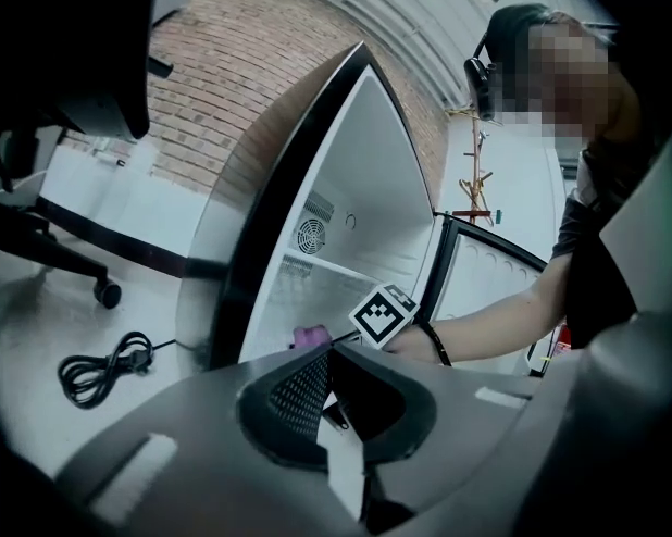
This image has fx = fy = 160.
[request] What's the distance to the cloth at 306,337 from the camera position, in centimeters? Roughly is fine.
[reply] It's about 32 cm away.
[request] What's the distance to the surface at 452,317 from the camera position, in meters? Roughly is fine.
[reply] Roughly 0.33 m.
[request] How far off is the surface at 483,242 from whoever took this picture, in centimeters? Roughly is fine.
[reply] I'd estimate 33 cm.
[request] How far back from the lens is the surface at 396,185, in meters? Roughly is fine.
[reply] I'd estimate 0.29 m.
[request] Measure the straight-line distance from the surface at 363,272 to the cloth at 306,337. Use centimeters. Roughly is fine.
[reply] Somewhere around 24 cm.
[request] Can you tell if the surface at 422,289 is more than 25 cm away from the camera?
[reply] yes
